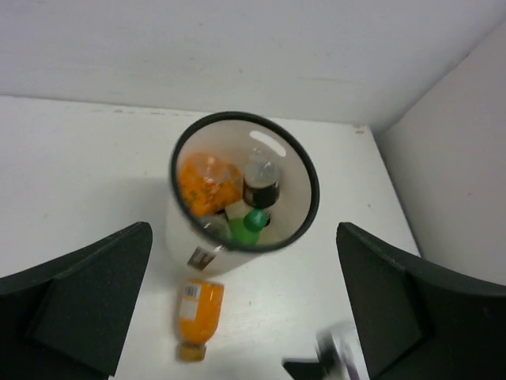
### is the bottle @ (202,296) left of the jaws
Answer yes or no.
Yes.

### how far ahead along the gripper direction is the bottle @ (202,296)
About 9.6 cm.

